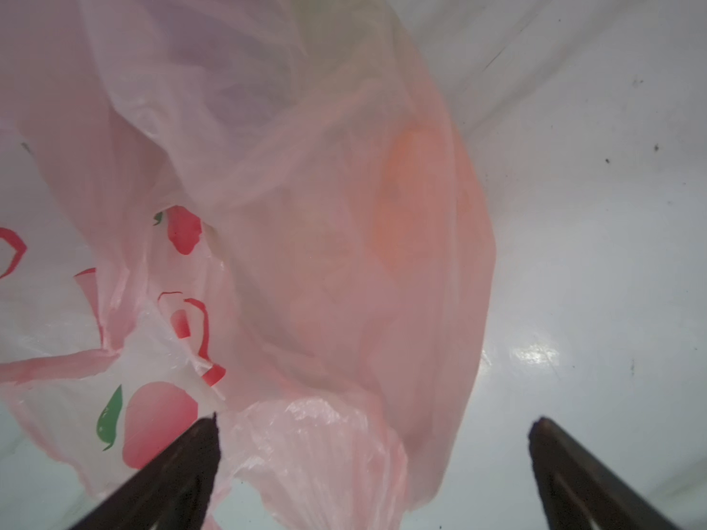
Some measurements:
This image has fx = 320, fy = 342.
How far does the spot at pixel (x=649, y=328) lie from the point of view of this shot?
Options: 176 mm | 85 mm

176 mm

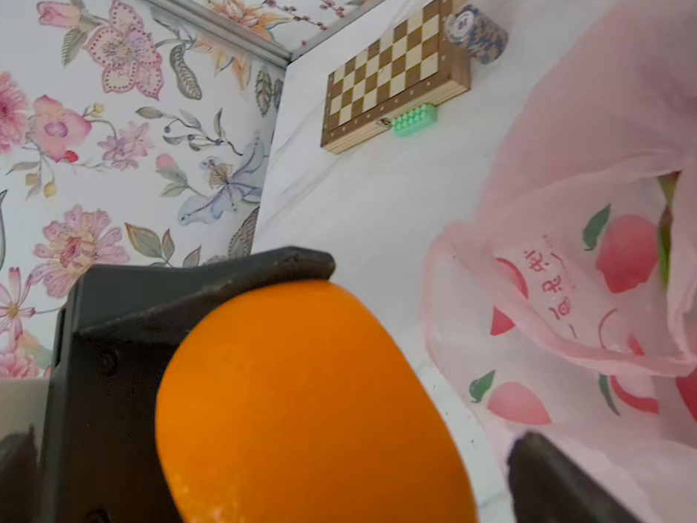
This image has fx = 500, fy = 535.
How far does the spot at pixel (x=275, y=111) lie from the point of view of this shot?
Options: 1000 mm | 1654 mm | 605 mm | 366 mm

1000 mm

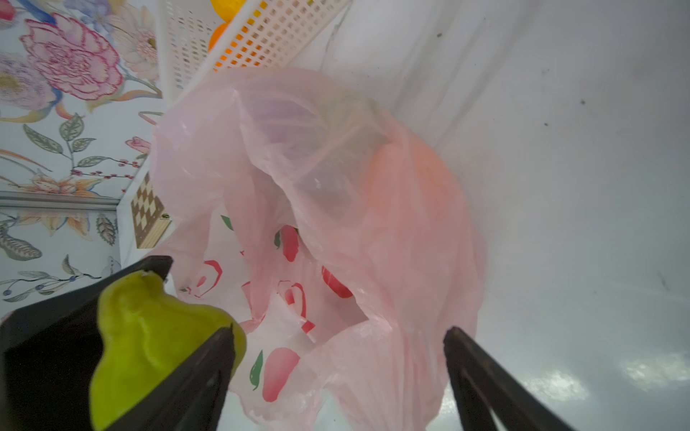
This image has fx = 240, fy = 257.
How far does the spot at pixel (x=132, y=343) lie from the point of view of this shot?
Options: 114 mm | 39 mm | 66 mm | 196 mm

114 mm

